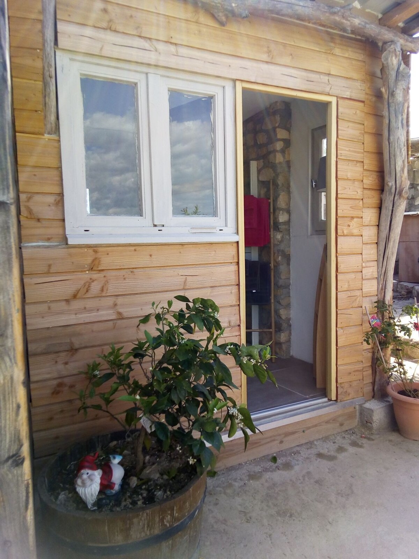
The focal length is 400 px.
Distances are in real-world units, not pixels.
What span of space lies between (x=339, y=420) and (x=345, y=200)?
5.83ft

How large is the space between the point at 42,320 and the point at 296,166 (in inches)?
130

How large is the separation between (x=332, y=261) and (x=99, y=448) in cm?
217

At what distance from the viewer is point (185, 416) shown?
191 centimetres

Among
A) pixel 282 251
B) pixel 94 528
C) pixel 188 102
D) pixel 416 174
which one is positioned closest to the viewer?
pixel 94 528

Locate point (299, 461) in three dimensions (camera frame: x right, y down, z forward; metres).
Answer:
(0.64, 1.30, 2.83)

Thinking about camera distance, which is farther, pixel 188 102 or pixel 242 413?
pixel 188 102

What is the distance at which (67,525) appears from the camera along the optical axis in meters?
1.55

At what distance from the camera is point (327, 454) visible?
115 inches

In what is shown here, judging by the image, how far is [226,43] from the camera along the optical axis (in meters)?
2.56

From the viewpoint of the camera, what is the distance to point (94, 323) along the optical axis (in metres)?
2.25

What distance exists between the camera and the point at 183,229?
252cm

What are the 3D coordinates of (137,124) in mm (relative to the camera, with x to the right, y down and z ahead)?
(-427, -920, 2369)

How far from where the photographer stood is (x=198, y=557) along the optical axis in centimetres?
194

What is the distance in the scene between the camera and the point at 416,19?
3.17m

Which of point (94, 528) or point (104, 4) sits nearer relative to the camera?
point (94, 528)

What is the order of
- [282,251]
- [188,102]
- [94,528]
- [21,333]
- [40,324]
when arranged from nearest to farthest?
[21,333] < [94,528] < [40,324] < [188,102] < [282,251]

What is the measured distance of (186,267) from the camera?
8.32 feet

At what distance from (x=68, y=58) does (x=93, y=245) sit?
1.00 m

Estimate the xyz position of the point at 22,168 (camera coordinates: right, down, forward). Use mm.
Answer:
(-950, -563, 2025)

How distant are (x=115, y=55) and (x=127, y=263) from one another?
116 cm

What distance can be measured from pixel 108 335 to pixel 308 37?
8.21 feet

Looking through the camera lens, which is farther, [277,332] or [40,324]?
[277,332]
